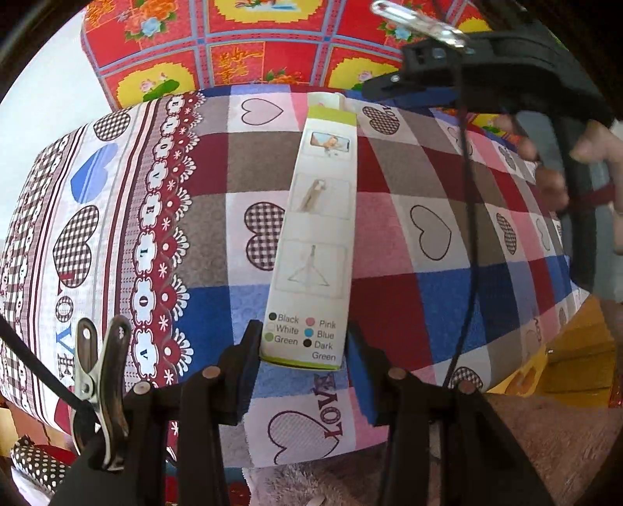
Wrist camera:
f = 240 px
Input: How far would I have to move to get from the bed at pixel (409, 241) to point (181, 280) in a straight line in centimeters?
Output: 18.9 centimeters
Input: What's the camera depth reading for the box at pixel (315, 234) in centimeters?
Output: 12.5 centimeters
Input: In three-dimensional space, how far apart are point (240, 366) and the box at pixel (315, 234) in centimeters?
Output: 7.6 centimeters
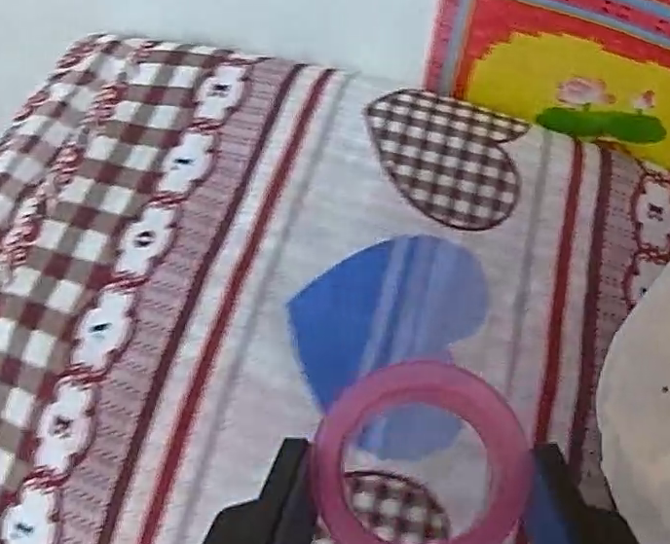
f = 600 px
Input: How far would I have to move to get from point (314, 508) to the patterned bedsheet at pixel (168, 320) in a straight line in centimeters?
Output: 11.7 centimeters
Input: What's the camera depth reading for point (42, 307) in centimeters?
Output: 21.2 centimeters
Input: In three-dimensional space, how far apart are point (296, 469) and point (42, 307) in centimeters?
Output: 15.2 centimeters
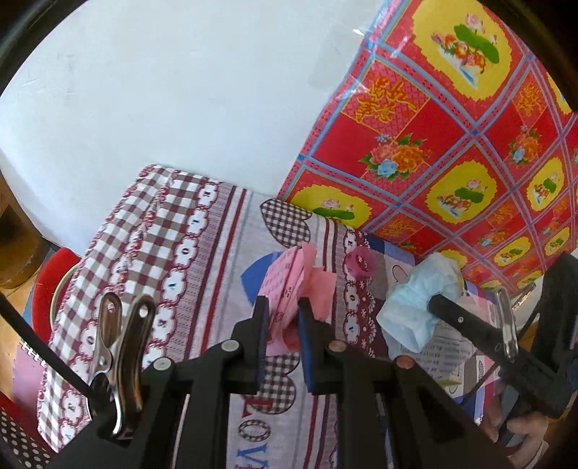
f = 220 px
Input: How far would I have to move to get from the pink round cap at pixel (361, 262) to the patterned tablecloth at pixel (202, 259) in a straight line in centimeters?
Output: 20.8 centimeters
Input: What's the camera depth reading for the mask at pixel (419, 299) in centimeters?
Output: 19.1 centimeters
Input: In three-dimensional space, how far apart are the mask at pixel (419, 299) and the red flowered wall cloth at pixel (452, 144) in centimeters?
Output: 17.4 centimeters
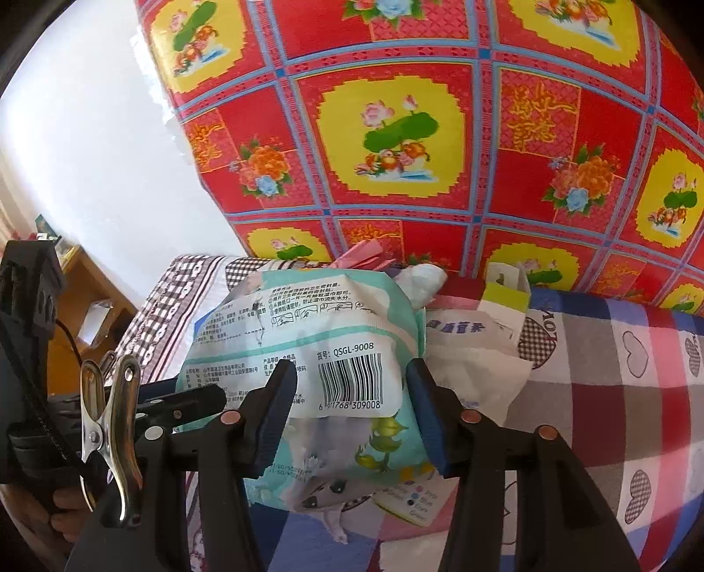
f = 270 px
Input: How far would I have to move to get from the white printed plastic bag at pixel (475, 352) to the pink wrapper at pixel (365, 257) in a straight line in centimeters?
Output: 13.3 centimeters
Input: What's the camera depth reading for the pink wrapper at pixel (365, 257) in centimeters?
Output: 24.4 centimeters
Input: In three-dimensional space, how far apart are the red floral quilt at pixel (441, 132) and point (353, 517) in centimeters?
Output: 30.5 centimeters
